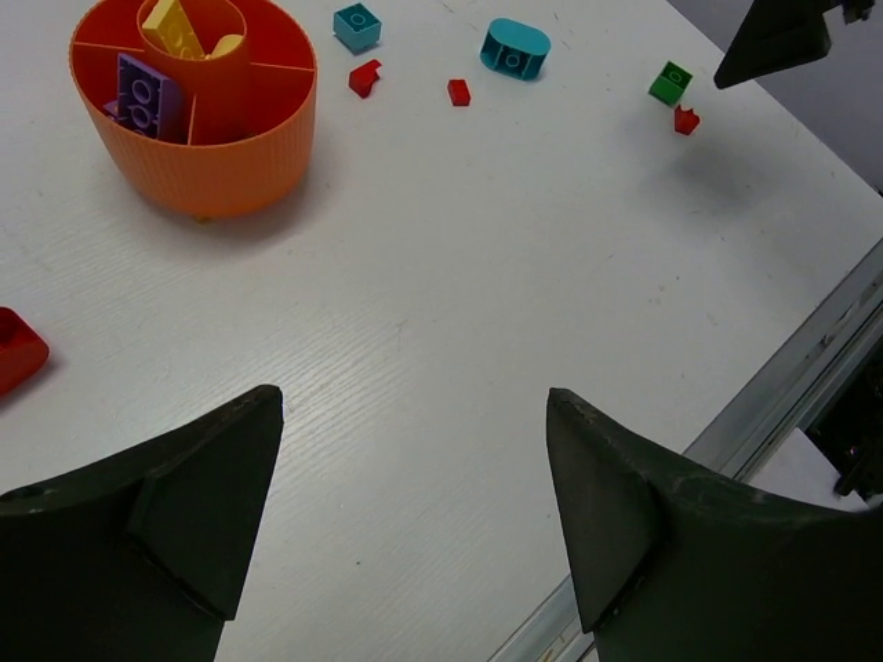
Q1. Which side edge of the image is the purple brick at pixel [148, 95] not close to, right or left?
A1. Right.

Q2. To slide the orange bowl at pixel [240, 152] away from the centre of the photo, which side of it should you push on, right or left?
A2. Right.

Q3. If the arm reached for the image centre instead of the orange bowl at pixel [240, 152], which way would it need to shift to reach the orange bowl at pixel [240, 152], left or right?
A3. Left.

